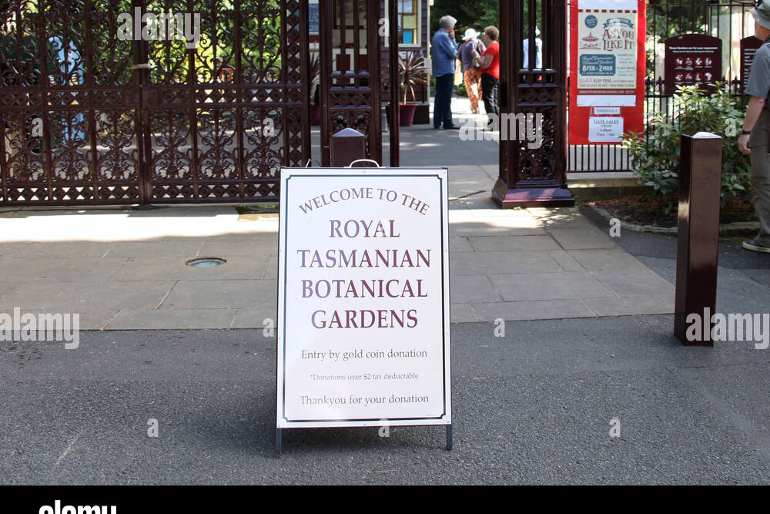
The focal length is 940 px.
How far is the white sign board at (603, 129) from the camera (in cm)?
972.7
